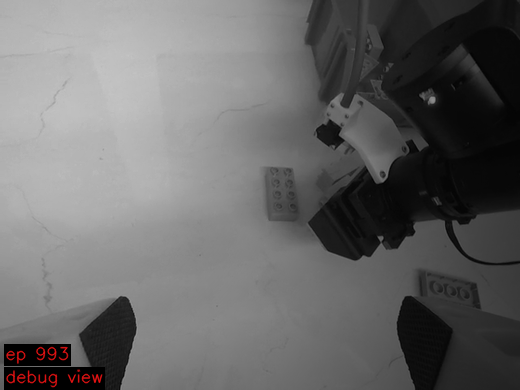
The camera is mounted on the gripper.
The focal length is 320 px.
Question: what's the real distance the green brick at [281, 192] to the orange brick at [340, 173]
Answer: Close to 77 mm.

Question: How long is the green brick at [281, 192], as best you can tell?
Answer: 65 mm end to end.

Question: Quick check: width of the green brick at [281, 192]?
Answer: My estimate is 35 mm.

